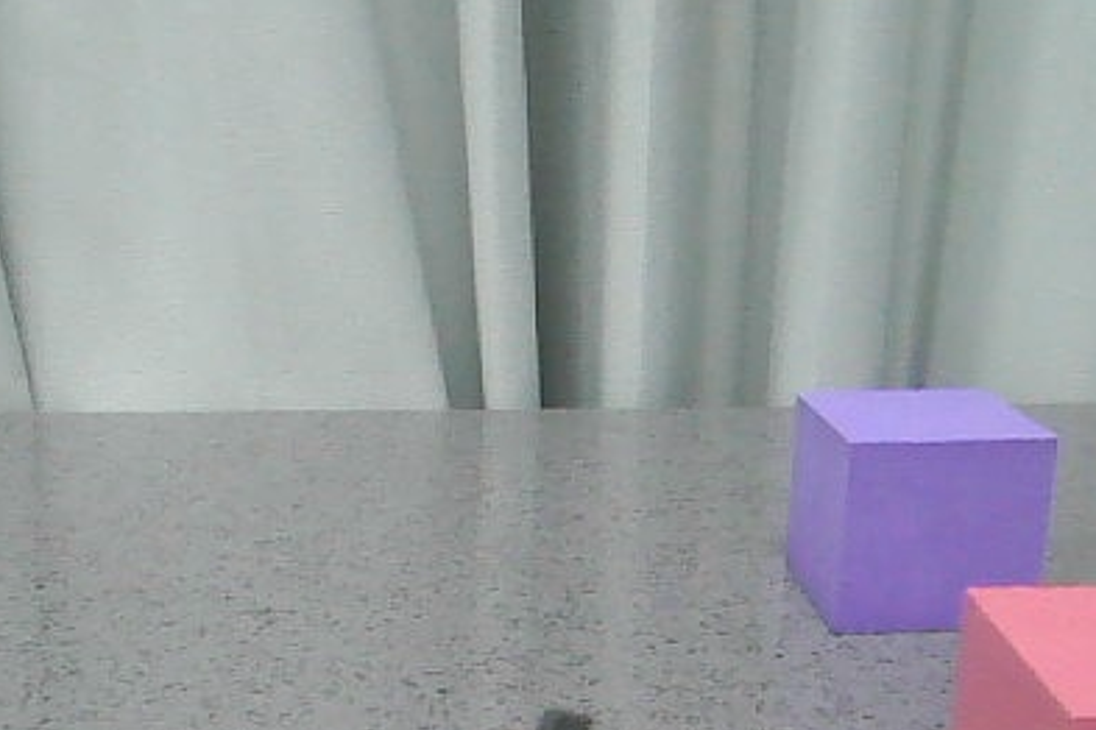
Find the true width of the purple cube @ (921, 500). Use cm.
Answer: 8.1
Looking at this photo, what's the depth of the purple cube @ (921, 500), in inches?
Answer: 15.5
